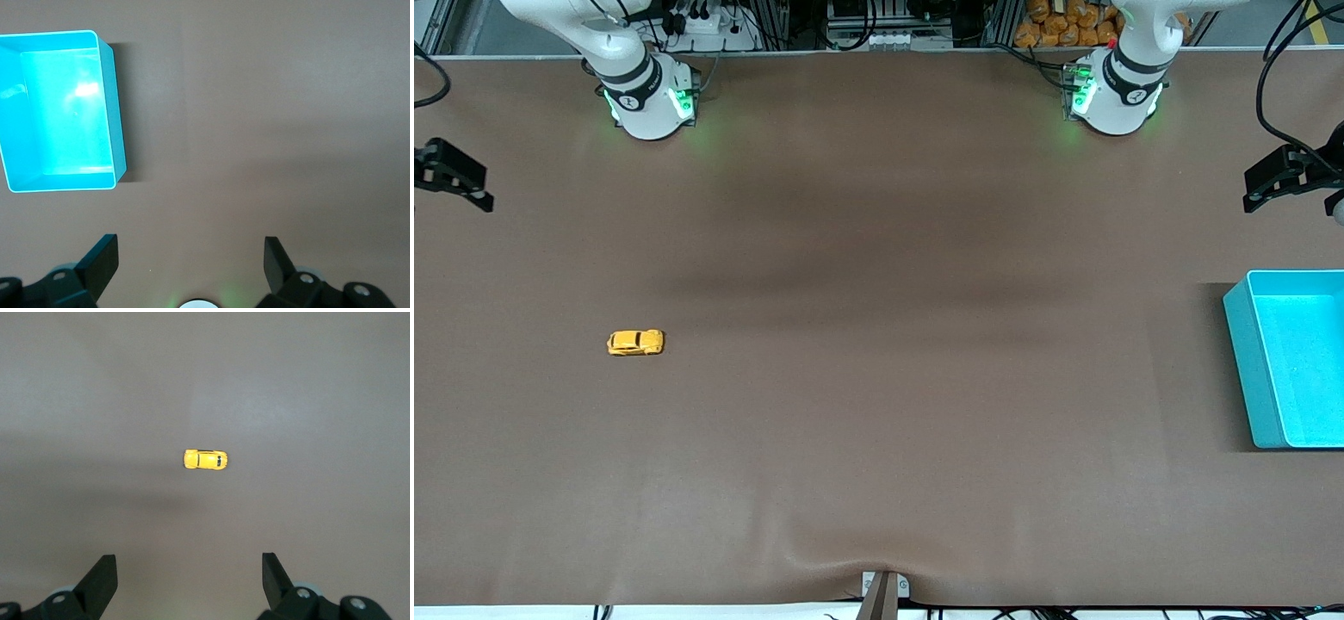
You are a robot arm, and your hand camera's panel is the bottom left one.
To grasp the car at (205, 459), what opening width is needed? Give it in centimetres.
Looks like 4.3 cm.

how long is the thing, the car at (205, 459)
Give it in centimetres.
About 10.6 cm, I think.

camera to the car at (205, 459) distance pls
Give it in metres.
About 0.586 m from the camera.

